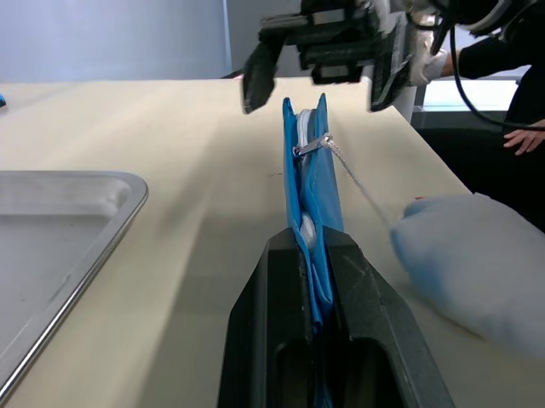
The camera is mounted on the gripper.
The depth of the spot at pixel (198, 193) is 27 cm.
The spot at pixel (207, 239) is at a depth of 22 cm.
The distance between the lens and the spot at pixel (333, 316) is 6 cm.
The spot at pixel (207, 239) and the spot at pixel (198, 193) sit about 7 cm from each other.
